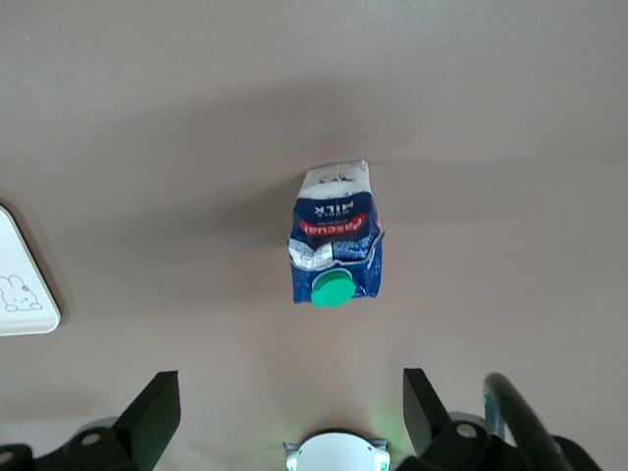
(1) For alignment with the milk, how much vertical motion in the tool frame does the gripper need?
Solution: Up: 39 millimetres.
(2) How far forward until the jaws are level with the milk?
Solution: 119 millimetres.
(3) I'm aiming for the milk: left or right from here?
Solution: Right.
